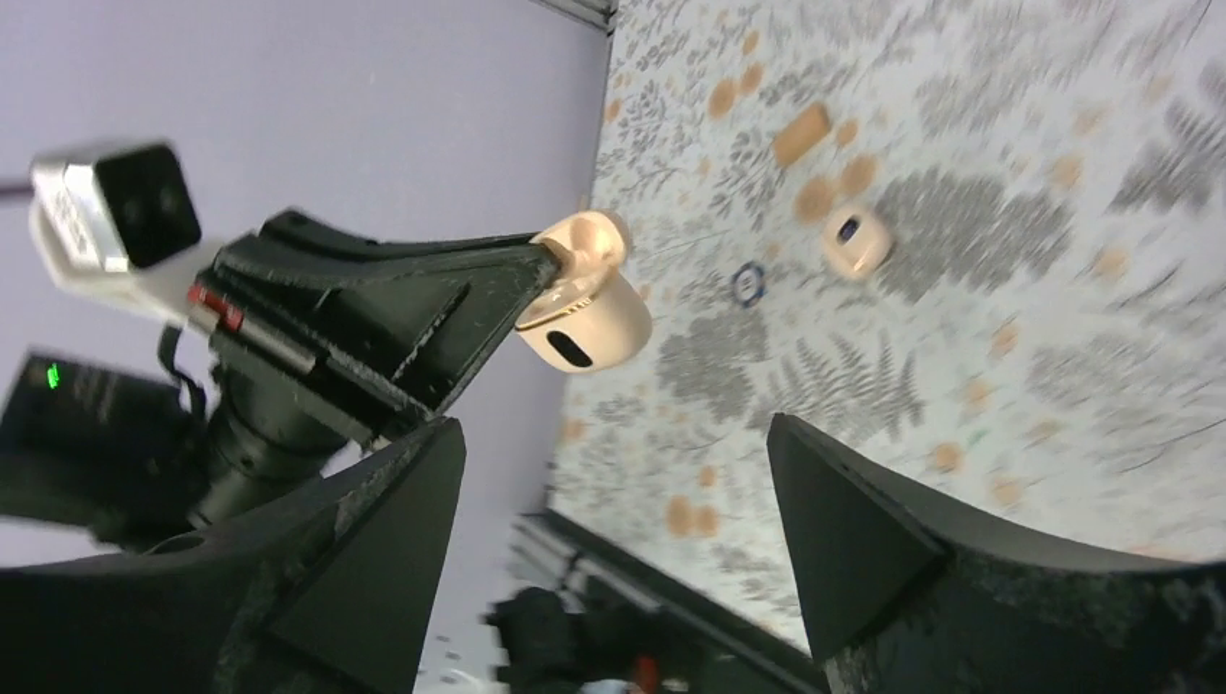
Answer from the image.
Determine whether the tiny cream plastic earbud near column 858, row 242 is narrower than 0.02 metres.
no
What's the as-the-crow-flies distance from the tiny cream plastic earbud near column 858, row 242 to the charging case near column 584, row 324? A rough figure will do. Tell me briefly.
That's roughly 0.29 metres.
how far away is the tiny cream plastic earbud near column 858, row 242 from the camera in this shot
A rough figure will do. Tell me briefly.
Roughly 0.42 metres.
